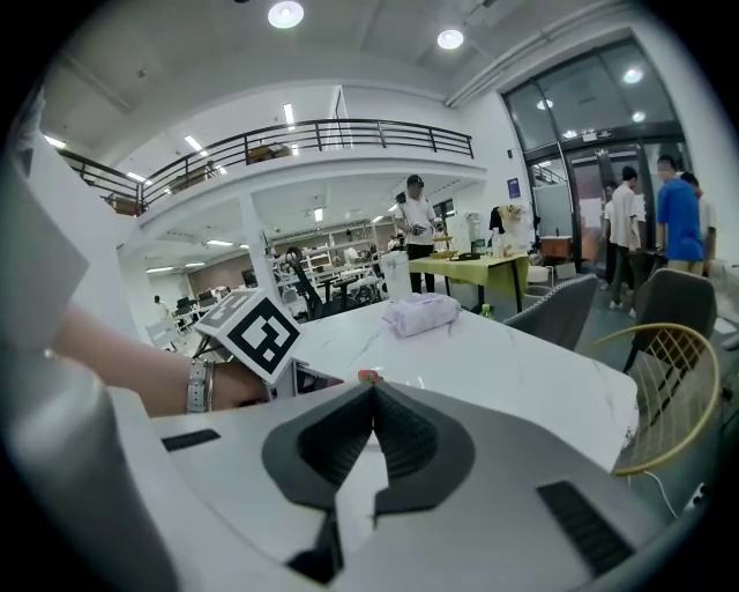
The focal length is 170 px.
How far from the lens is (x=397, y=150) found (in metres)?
2.819

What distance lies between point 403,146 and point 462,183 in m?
2.115

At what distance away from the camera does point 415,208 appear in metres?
2.057

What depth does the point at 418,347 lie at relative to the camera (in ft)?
1.204

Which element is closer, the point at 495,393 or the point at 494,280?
the point at 495,393

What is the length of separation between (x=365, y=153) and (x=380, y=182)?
1.013 m

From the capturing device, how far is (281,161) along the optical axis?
2.270 m

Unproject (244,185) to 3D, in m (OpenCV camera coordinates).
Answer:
(-2.176, -1.860, 2.241)

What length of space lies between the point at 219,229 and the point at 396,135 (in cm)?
503.9

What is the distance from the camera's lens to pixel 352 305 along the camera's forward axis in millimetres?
1813

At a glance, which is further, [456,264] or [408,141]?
[408,141]

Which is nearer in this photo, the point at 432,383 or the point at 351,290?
the point at 432,383

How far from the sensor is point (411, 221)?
2.109 meters

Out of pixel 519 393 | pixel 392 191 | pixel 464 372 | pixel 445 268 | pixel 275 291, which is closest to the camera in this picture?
pixel 519 393

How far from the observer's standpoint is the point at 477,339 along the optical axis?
342 mm

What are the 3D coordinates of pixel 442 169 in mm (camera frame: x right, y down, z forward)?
(1560, -2840, 3248)

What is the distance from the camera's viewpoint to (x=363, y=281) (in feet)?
10.881

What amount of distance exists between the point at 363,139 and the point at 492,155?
10.467 feet

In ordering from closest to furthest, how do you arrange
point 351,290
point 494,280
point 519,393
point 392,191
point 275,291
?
point 519,393 → point 494,280 → point 275,291 → point 351,290 → point 392,191

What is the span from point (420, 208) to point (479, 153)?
3.684 metres

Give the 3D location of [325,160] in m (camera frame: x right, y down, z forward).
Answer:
(-0.828, -2.328, 2.483)

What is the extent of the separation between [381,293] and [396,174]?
2448mm

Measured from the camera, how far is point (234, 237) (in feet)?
14.822
